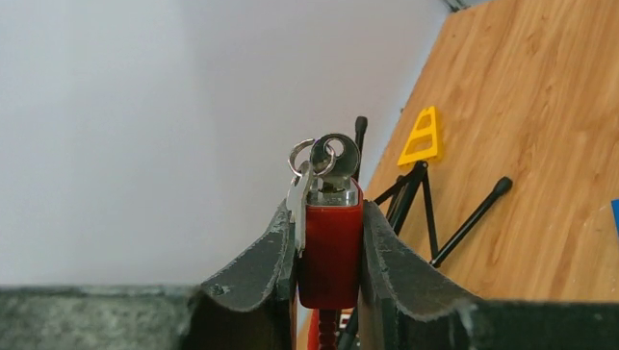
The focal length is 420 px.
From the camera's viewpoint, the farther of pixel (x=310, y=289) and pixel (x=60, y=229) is pixel (x=60, y=229).
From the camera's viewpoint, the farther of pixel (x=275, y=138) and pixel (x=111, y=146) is pixel (x=275, y=138).
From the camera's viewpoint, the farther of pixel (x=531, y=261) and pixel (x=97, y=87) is pixel (x=97, y=87).
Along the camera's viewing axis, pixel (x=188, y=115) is 72cm out.
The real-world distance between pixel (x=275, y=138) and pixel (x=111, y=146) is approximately 27cm.
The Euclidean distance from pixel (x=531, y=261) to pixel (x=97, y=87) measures 66cm.
